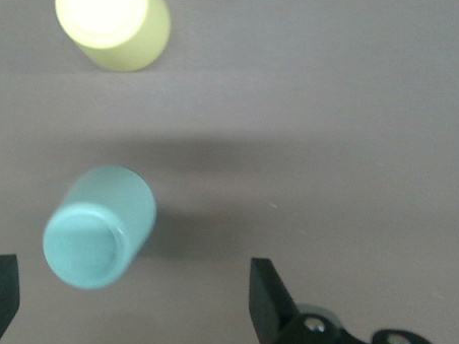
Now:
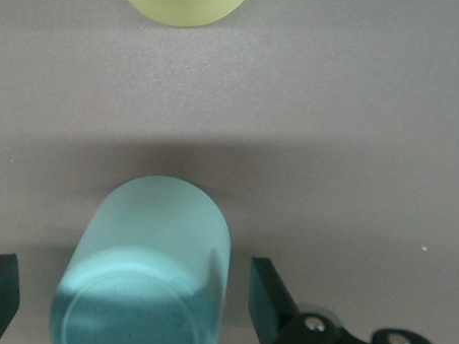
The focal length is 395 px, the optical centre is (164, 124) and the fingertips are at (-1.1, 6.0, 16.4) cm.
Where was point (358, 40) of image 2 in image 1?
[230, 77]
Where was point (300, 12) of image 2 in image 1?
[194, 61]
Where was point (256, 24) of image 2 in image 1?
[167, 69]
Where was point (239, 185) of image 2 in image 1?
[161, 169]
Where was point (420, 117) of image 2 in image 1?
[268, 122]
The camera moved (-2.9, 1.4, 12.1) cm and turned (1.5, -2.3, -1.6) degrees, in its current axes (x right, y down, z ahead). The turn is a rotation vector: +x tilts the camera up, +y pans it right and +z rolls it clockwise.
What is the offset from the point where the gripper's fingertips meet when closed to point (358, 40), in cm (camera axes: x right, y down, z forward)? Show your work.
Same point in image 1: (230, 77)
Lens distortion: small
With the camera's turn undone = (230, 77) rotated by (-1.5, 2.3, 1.6) degrees = (247, 89)
Shift in x = 247 - 358 = -111 px
Pixels from centre = 247 - 164 = 83 px
Depth = (focal length · move right - pixels from centre · move ahead) / shift = (395 · (-2.9) - 83 · 12.1) / (-111) = (-1145.5 - 1004.3) / (-111) = -2149.8 / (-111) = 19.4 cm
Right of the camera ≈ 9.7 cm
Down from the camera ≈ -4.2 cm
From the fingertips = (right, down, depth) - fingertips = (9.7, -4.2, 19.4) - (-1.1, 6.0, 16.4) = (10.8, -10.2, 3.0) cm
Would closing now pinch that exact spot? no
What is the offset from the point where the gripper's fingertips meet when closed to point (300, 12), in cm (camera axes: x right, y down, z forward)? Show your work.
Same point in image 1: (194, 61)
Lens distortion: small
With the camera's turn undone = (194, 61) rotated by (-1.5, 2.3, 1.6) degrees = (211, 72)
Shift in x = 211 - 300 = -89 px
Pixels from centre = 211 - 164 = 47 px
Depth = (focal length · move right - pixels from centre · move ahead) / shift = (395 · (-2.9) - 47 · 12.1) / (-89) = (-1145.5 - 568.7) / (-89) = -1714.2 / (-89) = 19.3 cm
Right of the camera = (x - centre x) · depth / focal length = (300 - 164) · 19.3 / 395 = 6.6 cm
Down from the camera = (y - centre y) · depth / focal length = (12 - 124) · 19.3 / 395 = -5.5 cm
From the fingertips = (right, down, depth) - fingertips = (6.6, -5.5, 19.3) - (-1.1, 6.0, 16.4) = (7.7, -11.5, 2.9) cm
Would closing now pinch that exact spot? no
